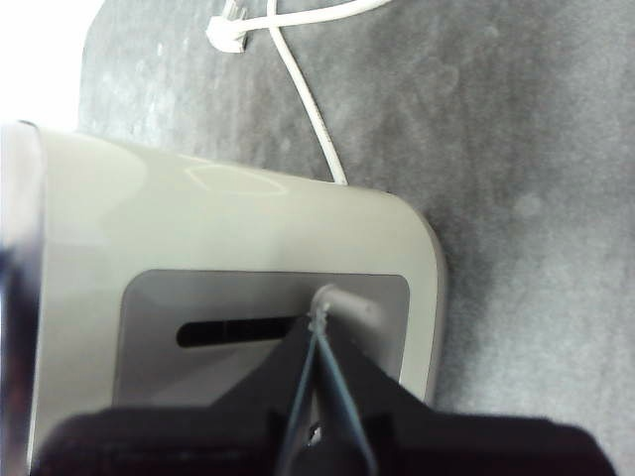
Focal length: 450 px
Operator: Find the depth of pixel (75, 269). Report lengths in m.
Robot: 0.101 m.
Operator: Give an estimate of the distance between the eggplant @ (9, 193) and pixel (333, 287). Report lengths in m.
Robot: I don't see the eggplant anywhere in the frame.
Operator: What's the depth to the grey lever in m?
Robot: 0.153 m.
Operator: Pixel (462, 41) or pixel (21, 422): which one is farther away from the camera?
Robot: Pixel (462, 41).
